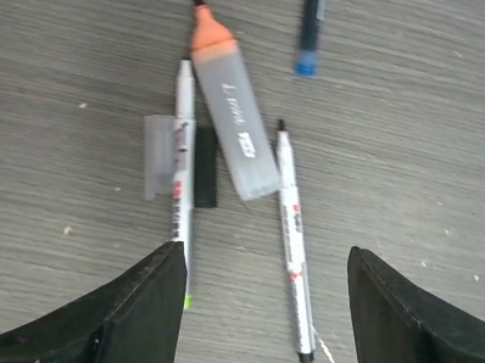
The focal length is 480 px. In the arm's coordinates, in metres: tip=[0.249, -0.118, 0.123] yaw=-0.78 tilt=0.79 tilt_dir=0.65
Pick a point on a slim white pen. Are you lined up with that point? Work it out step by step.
Slim white pen: pixel (187, 85)
Spot straight below the gripper: (239, 210)
Gap right in the image ≈ -0.027 m
Gap up in the image ≈ 0.064 m
Image right, in the arm's axes = (cos(yaw), sin(yaw)) = (cos(-0.78), sin(-0.78)) = (0.711, -0.703)
Image up, in the arm's axes = (-sin(yaw), cos(yaw)) = (0.703, 0.711)
Move = gap right × image right + gap up × image up = -0.027 × (0.711, -0.703) + 0.064 × (0.703, 0.711) = (0.026, 0.064) m
Goal = tip + move = (0.249, -0.118) + (0.026, 0.064) = (0.275, -0.054) m
Distance to move = √(0.026² + 0.064²) = 0.069 m
Lined up (within 0.02 m)? 0.069 ≥ 0.02, so no
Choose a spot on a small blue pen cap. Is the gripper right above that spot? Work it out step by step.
Small blue pen cap: pixel (308, 59)
Spot straight below the gripper: (239, 210)
Gap right in the image ≈ 0.034 m
Gap up in the image ≈ 0.079 m
Image right, in the arm's axes = (cos(yaw), sin(yaw)) = (cos(-0.78), sin(-0.78)) = (0.711, -0.703)
Image up, in the arm's axes = (-sin(yaw), cos(yaw)) = (0.703, 0.711)
Move = gap right × image right + gap up × image up = 0.034 × (0.711, -0.703) + 0.079 × (0.703, 0.711) = (0.080, 0.032) m
Goal = tip + move = (0.249, -0.118) + (0.080, 0.032) = (0.329, -0.086) m
Distance to move = √(0.080² + 0.032²) = 0.086 m
Lined up (within 0.02 m)? 0.086 ≥ 0.02, so no
